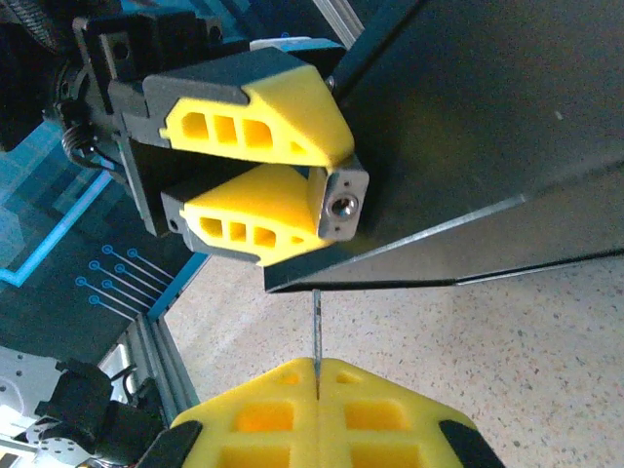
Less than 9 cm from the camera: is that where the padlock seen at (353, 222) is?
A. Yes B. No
B.
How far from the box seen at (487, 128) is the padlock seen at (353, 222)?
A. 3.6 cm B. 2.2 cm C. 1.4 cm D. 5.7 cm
D.
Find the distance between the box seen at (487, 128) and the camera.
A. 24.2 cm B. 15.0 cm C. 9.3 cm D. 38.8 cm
C.
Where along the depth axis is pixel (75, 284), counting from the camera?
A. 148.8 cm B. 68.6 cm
B.
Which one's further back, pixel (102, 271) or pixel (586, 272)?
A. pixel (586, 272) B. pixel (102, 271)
B.
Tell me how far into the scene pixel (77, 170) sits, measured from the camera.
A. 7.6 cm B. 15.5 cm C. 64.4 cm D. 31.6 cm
C.
